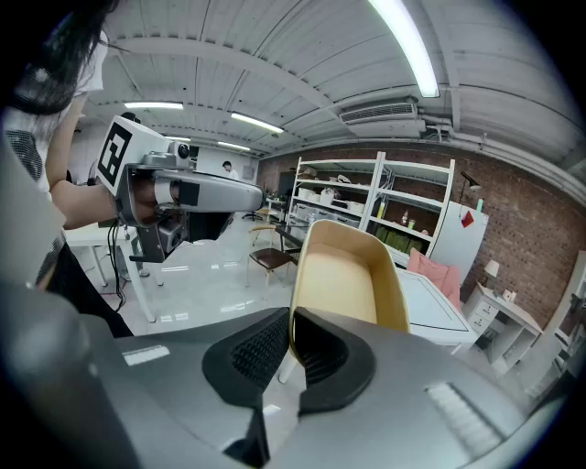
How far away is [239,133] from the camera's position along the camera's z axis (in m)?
4.18

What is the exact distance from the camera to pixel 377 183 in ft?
6.05

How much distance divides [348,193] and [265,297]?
8.587ft

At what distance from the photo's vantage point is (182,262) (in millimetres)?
1683

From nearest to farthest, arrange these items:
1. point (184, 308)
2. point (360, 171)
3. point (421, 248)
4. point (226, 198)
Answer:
point (226, 198)
point (184, 308)
point (421, 248)
point (360, 171)

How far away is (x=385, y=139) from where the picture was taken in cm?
207.1

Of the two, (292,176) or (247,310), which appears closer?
(247,310)

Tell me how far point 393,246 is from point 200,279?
9.117 feet

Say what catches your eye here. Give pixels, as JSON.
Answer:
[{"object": "container", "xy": [342, 280]}]

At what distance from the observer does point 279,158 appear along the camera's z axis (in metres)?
5.33

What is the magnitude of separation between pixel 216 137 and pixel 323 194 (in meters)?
4.88

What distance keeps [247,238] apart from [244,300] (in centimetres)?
187.1

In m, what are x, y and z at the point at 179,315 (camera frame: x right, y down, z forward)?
(-1.077, 0.762, 0.970)

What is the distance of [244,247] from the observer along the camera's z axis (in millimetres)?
2605

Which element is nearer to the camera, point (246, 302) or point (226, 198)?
point (226, 198)

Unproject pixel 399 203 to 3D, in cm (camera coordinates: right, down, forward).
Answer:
(189.6, -55.1, 208.8)

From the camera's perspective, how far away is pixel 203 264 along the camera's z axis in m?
1.80

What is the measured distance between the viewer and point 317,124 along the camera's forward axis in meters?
2.91
